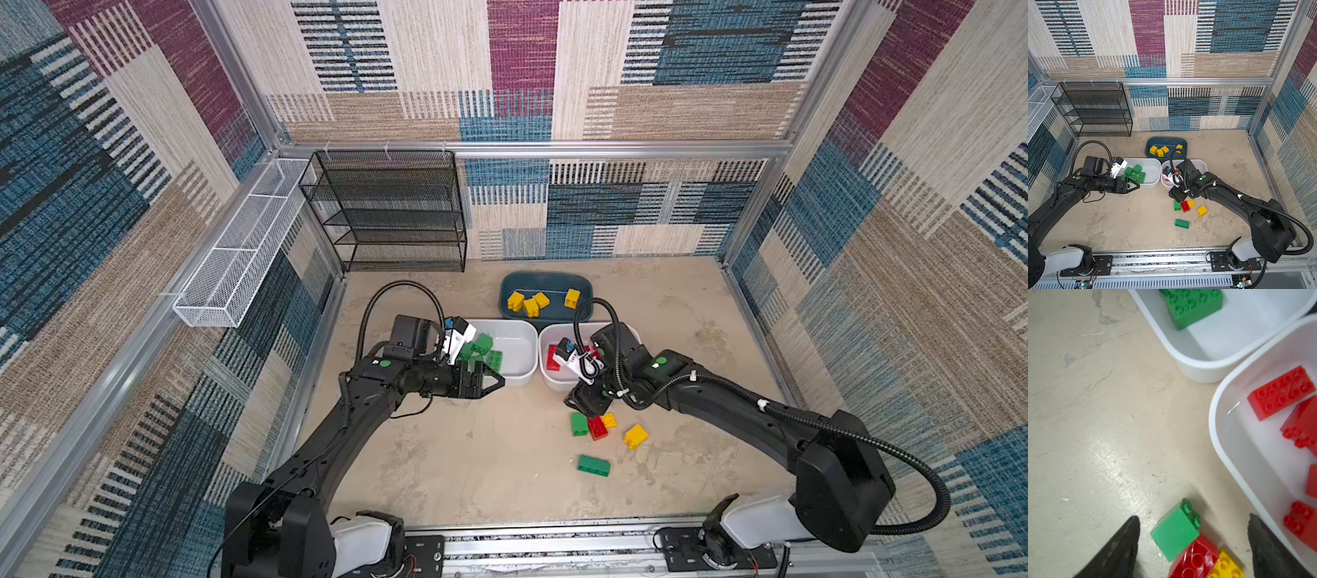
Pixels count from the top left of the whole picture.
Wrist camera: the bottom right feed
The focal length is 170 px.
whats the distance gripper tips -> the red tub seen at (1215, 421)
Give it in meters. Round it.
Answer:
0.08 m
